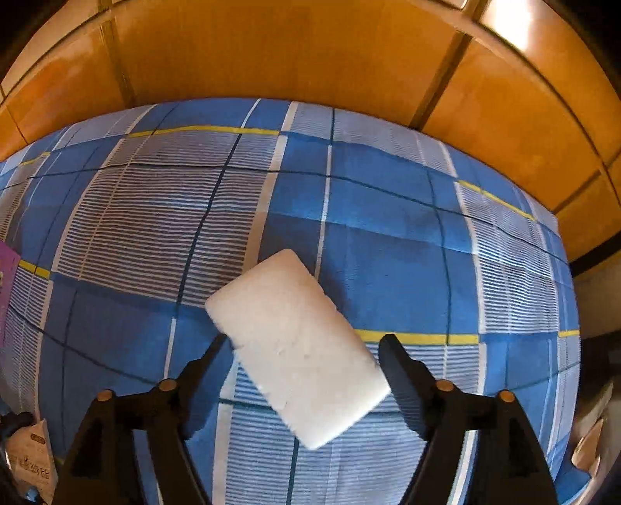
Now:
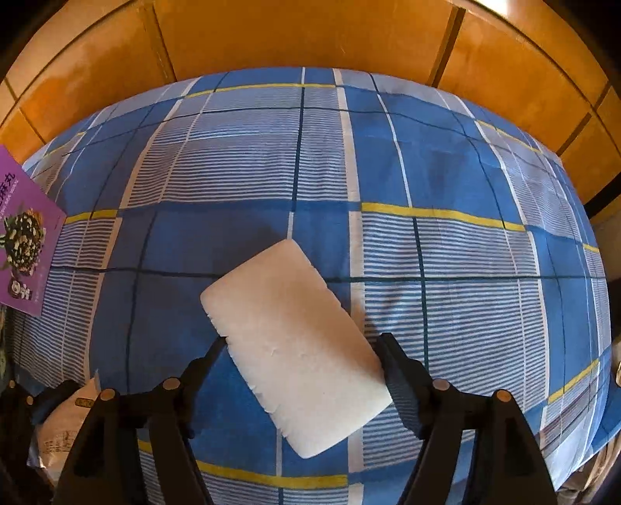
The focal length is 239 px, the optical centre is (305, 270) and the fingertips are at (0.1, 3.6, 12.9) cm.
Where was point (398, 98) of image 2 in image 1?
[355, 151]
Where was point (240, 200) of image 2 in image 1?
[135, 294]
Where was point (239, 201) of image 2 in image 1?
[134, 295]
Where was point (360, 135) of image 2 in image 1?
[277, 212]
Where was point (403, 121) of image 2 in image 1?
[346, 189]
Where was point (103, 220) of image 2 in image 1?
[41, 280]
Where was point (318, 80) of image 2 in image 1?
[262, 123]
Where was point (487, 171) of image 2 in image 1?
[450, 261]
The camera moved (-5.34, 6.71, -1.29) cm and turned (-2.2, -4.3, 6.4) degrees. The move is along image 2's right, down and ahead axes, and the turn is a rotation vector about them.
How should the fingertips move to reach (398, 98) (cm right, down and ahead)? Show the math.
In image 1: (355, 151)
Lens distortion: too large to triangulate
Estimated depth ≈ 19.0 cm
Right of the camera ≈ 9.9 cm
Down from the camera ≈ -18.3 cm
Offset = (right, down, depth) − fingertips = (9.9, -18.3, 19.0) − (0.1, 3.6, 12.9) = (9.8, -21.9, 6.1) cm
Between the fingers? no
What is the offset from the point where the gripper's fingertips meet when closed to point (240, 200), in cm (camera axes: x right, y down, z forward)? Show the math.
In image 1: (135, 294)
Lens distortion: too large to triangulate
Estimated depth ≈ 14.1 cm
Right of the camera ≈ -4.1 cm
Down from the camera ≈ -4.4 cm
Offset = (right, down, depth) − fingertips = (-4.1, -4.4, 14.1) − (0.1, 3.6, 12.9) = (-4.2, -8.0, 1.2) cm
Between the fingers? no
